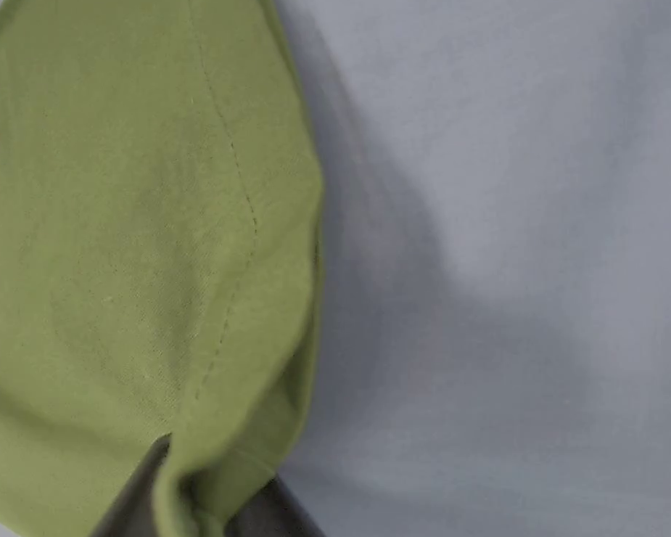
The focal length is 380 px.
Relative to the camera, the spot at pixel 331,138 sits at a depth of 79 mm.
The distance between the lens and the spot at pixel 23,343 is 132 mm.
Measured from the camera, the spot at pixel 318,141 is 80 mm away.
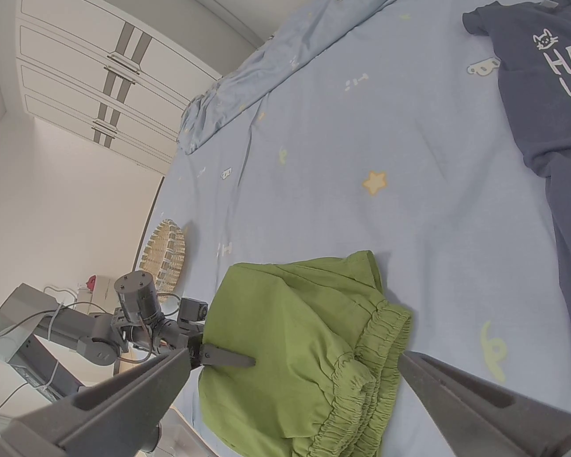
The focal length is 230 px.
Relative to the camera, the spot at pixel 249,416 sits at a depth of 206 mm.
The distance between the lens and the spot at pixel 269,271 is 283 mm.
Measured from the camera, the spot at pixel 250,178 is 518 mm away.
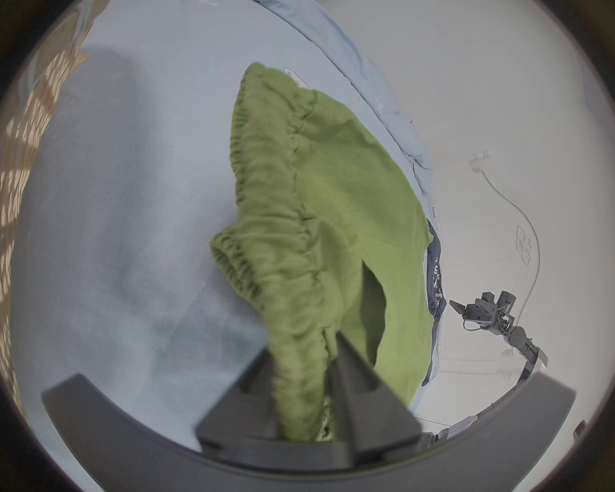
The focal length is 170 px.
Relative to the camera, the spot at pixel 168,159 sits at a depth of 63 mm.
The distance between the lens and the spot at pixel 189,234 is 69 mm.
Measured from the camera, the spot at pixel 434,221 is 905 mm away.
